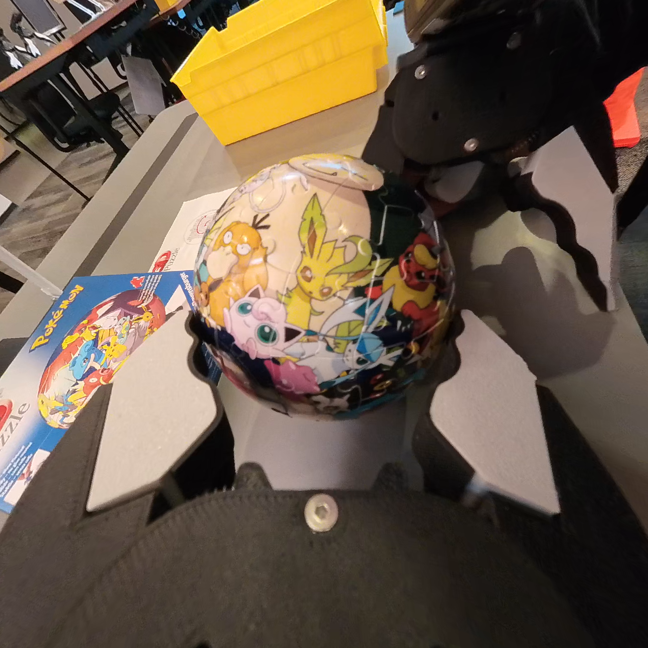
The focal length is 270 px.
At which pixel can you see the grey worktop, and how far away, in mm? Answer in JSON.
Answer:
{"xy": [147, 164], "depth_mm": 555}

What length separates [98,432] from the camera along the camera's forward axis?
0.219 feet

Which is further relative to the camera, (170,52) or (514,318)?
(170,52)

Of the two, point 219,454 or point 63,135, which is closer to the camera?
point 219,454

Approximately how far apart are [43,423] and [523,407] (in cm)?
29.3

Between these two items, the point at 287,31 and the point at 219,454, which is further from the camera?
the point at 287,31

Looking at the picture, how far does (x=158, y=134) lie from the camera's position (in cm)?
63.4

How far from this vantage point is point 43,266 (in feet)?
1.56

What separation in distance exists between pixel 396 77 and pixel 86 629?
0.21 m

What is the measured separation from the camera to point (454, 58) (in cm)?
13.0

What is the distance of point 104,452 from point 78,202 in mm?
3912

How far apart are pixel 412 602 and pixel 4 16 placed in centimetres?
808.1

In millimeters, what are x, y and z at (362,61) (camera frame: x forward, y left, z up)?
(353, -50, 341)

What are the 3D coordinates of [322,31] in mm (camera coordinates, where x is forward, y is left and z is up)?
(327, 2, 352)

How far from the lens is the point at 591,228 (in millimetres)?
140

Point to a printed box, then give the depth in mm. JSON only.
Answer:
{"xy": [70, 350], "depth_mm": 232}

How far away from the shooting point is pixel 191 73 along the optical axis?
369 millimetres

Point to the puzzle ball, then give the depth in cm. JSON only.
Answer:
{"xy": [324, 287], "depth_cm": 8.6}

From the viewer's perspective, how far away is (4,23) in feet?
13.97

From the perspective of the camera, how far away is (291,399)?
0.342 ft
